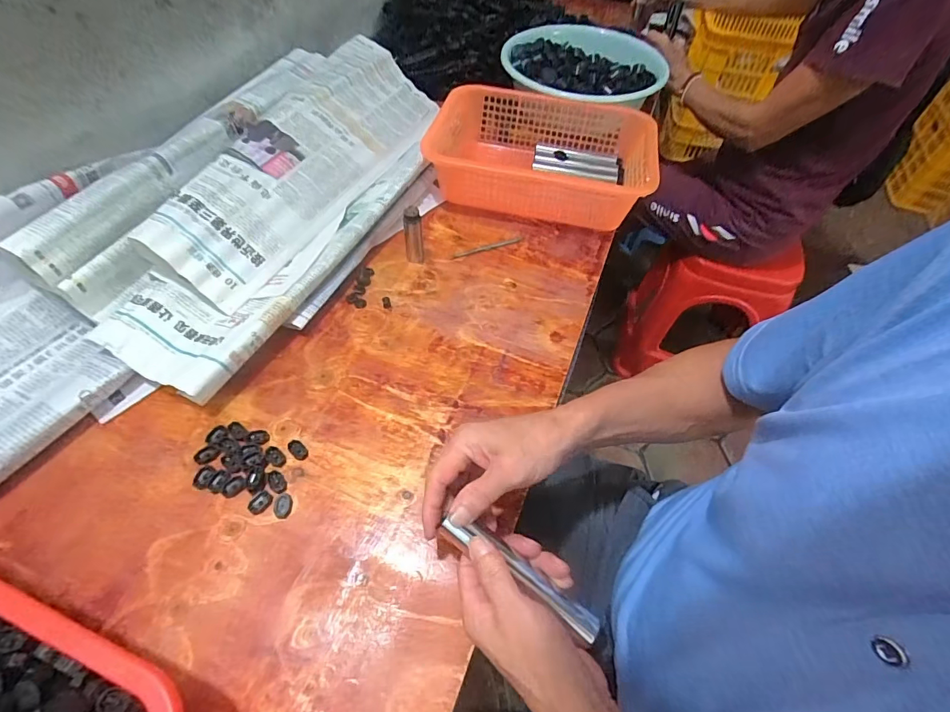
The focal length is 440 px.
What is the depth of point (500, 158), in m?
0.655
